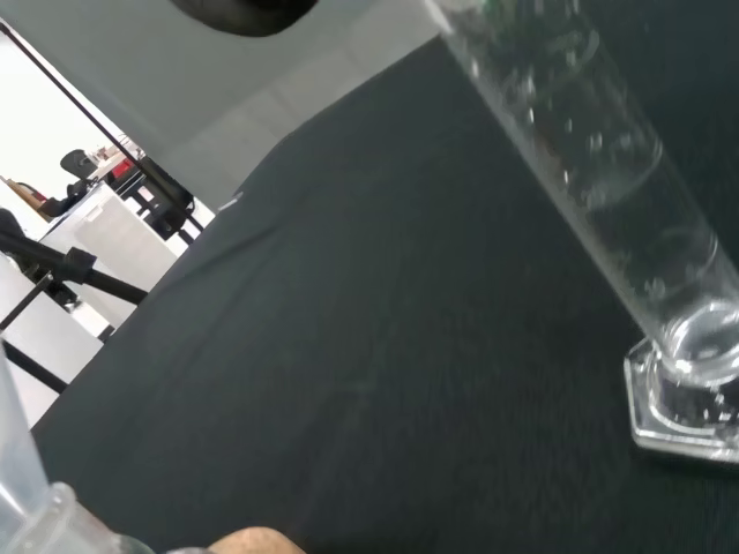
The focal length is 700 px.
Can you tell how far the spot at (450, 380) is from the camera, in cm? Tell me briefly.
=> Its depth is about 28.2 cm.
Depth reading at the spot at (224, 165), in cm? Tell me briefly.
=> Approximately 218.0 cm.
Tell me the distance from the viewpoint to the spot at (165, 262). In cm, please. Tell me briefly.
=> Estimated at 279.0 cm.
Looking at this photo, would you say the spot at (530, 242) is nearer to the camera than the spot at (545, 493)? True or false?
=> false
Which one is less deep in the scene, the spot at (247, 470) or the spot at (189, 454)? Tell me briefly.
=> Pretty sure it's the spot at (247, 470).
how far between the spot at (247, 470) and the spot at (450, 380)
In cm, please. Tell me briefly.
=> My estimate is 11.8 cm.
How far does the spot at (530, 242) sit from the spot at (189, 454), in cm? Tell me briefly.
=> Straight line: 22.1 cm.
